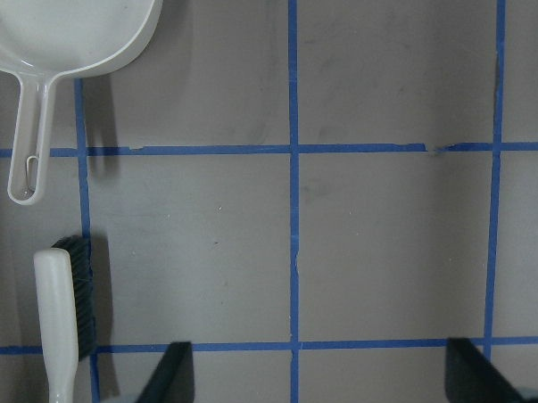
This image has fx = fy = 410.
Depth-wise, along the approach, the dustpan handle at <30, 151> lies in front of the fingers by 24.4 cm.
The gripper is lined up with the dustpan handle at <30, 151> once it moves 26.1 cm left and 8.1 cm up.
